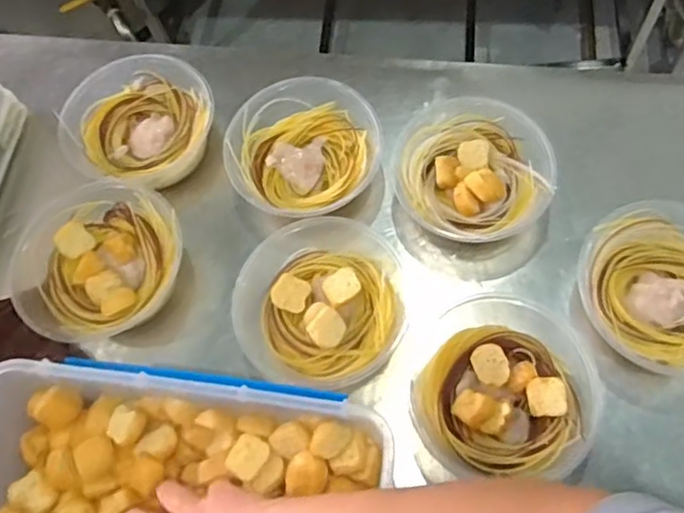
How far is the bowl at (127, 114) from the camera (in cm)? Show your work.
Opposite edges: (58, 121), (213, 121)
True span: about 18.0 cm
Span in the image = 213 - 58 = 155 px
Focal length: about 650 px
Distance from the camera = focal length * true span / span in the image = 650 * 18.0 / 155 = 75.5 cm
